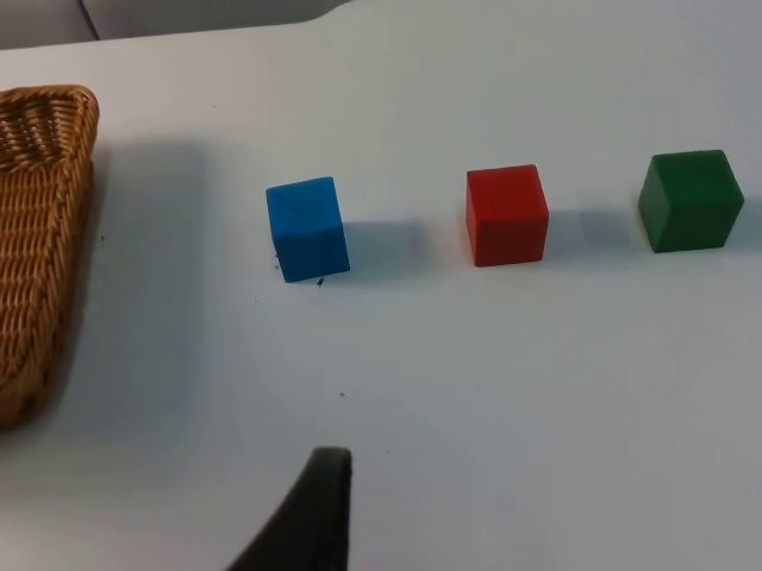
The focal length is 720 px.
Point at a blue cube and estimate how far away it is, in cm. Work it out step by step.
Position in the image: (307, 230)
Opposite edges: (297, 182), (316, 277)
Size in the image = √((316 − 297)² + (277 − 182)²) = 97 px
Actual size ≈ 6.9 cm
Depth = focal length × actual size ÷ size in the image = 720 × 6.9 ÷ 97 = 51.2 cm
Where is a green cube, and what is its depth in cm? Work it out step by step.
Position in the image: (689, 200)
Opposite edges: (637, 206), (742, 196)
Size in the image = √((742 − 637)² + (206 − 196)²) = 105 px
Actual size ≈ 7.4 cm
Depth = focal length × actual size ÷ size in the image = 720 × 7.4 ÷ 105 = 50.7 cm
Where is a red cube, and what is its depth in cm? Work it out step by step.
Position in the image: (508, 214)
Opposite edges: (502, 168), (512, 263)
Size in the image = √((512 − 502)² + (263 − 168)²) = 96 px
Actual size ≈ 6.6 cm
Depth = focal length × actual size ÷ size in the image = 720 × 6.6 ÷ 96 = 49.5 cm
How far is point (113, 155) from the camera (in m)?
0.61
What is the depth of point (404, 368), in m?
0.47
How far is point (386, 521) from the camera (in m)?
0.42
